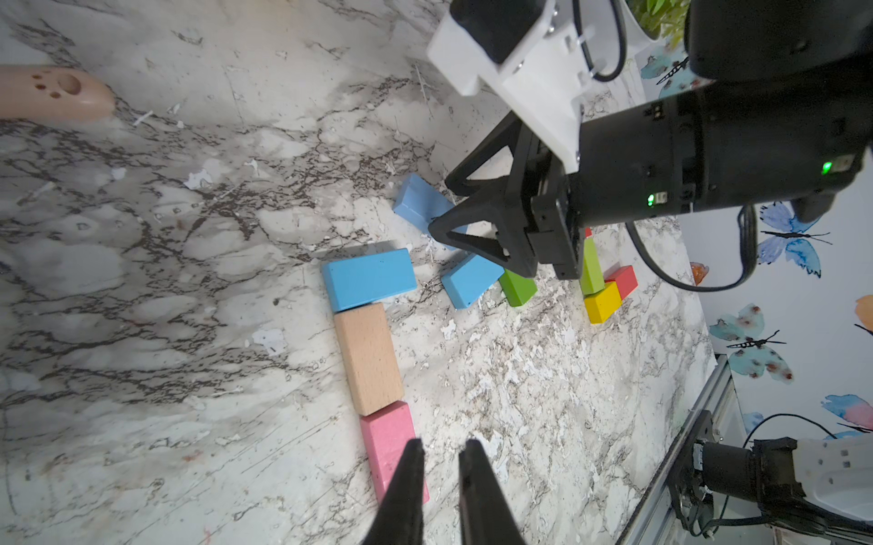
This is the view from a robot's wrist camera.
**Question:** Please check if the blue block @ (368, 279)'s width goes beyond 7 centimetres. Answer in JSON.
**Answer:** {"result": false}

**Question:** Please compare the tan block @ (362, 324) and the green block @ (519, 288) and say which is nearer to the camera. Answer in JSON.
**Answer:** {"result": "tan block"}

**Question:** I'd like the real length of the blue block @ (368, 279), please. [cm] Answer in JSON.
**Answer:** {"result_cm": 6.0}

